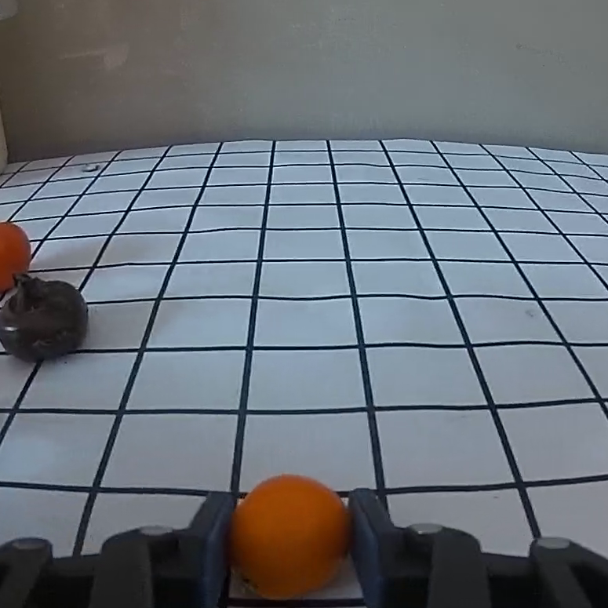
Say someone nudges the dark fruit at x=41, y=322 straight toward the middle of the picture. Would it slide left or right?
Right
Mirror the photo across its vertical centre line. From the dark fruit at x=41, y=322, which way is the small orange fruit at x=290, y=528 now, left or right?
Left
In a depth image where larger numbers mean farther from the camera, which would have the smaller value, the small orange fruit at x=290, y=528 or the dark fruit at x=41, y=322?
The small orange fruit
